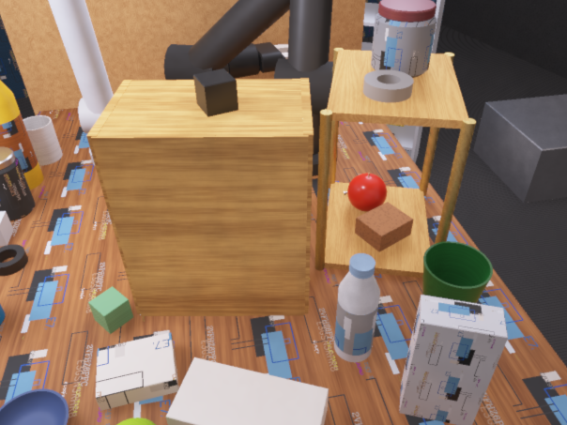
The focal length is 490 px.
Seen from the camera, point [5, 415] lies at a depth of 0.597 m.
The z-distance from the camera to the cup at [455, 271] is 0.725 m.
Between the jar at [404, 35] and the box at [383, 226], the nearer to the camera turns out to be the jar.
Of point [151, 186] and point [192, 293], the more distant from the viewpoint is point [192, 293].
